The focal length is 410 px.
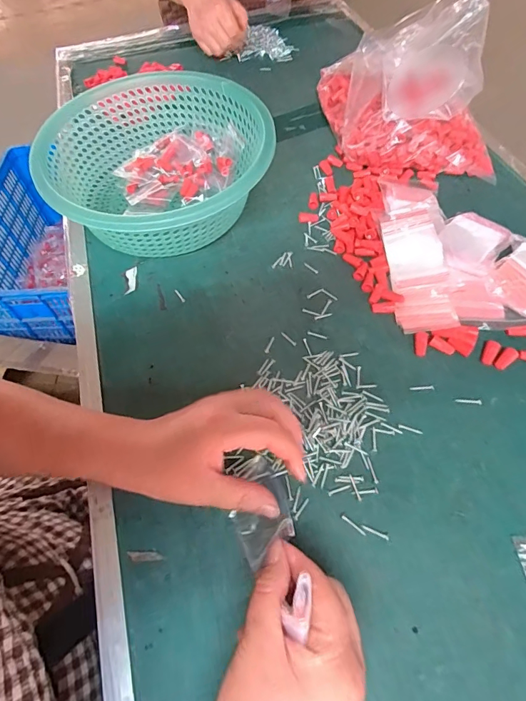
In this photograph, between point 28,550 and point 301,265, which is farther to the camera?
point 301,265

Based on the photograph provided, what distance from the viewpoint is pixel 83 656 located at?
0.326 meters

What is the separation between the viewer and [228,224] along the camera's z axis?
0.466 meters

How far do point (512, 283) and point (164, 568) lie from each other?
1.346 feet

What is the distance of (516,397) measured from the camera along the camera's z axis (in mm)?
412

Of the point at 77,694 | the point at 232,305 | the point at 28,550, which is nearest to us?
the point at 77,694

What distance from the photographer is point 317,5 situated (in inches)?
31.30

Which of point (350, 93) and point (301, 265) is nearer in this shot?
point (301, 265)

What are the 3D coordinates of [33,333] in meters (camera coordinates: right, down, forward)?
(-0.678, -0.060, 1.147)

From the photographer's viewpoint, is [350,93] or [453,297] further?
[350,93]

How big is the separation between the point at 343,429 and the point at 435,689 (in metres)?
0.168

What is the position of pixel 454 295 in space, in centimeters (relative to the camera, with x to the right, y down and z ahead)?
(19.3, -6.3, 43.7)

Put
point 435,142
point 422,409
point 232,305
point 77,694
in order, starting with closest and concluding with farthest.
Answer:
point 77,694
point 422,409
point 232,305
point 435,142

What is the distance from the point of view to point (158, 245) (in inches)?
17.40

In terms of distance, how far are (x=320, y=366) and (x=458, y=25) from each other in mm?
484

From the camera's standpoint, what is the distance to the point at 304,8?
2.608 feet

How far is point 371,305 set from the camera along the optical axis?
17.55 inches

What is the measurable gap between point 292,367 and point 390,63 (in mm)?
397

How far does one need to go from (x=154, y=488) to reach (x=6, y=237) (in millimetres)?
1325

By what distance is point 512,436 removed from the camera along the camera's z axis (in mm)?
397

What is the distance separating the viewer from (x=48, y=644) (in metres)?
0.305

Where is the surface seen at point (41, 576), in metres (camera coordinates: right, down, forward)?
(-0.172, 0.168, 0.335)

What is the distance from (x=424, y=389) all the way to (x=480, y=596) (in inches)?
5.97
